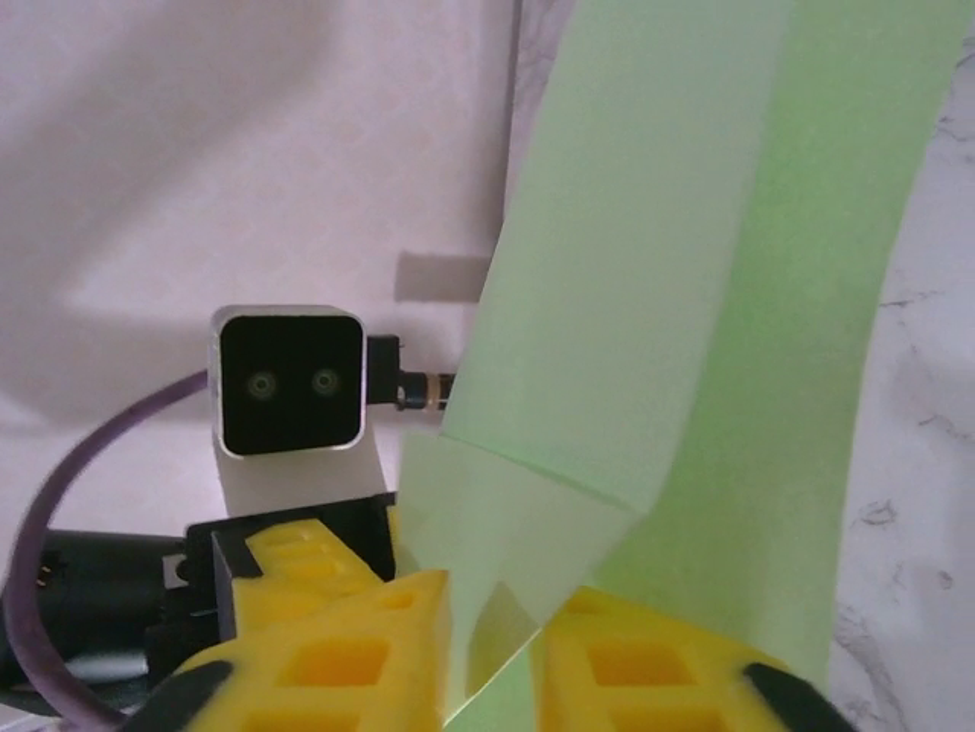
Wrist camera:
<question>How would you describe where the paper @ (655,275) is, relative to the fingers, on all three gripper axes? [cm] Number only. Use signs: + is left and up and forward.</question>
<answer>[-3.5, 3.7, 5.5]</answer>
